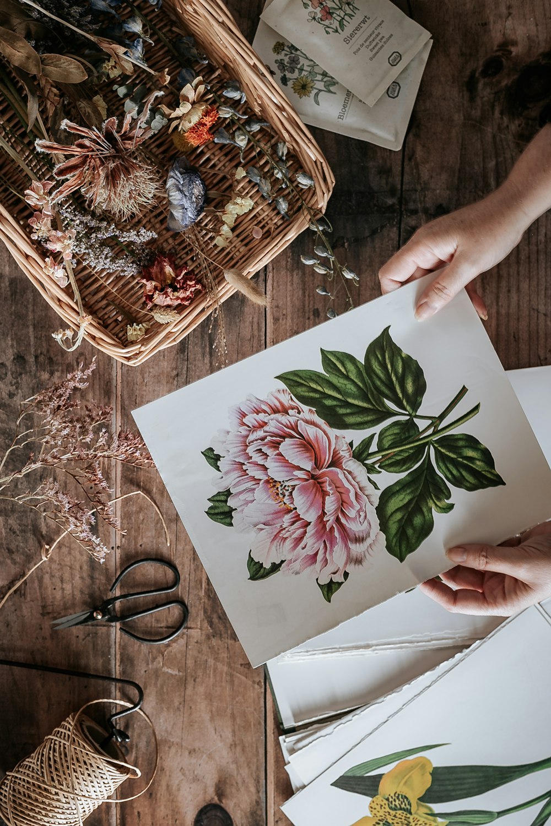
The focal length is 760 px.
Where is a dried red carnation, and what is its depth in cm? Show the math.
Pixel: (168, 283)
Edges: (140, 278), (201, 292)
Size in the image = sqrt((201 - 140)**2 + (292 - 278)**2) = 63 px
Real size ~ 4.7 cm
Distance = focal length * real size / size in the image = 760 * 4.7 / 63 = 56.7 cm
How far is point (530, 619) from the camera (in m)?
0.61
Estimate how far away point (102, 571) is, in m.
0.65
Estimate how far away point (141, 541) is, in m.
0.65
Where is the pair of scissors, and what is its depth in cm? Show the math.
Pixel: (113, 601)
Edges: (52, 624), (179, 583)
Size in the image = sqrt((179 - 52)**2 + (624 - 583)**2) = 133 px
Real size ~ 11.2 cm
Distance = focal length * real size / size in the image = 760 * 11.2 / 133 = 64.0 cm
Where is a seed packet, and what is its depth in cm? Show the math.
Pixel: (337, 97)
Edges: (253, 46), (408, 119)
Size in the image = sqrt((408 - 253)**2 + (119 - 46)**2) = 171 px
Real size ~ 14.5 cm
Distance = focal length * real size / size in the image = 760 * 14.5 / 171 = 64.4 cm
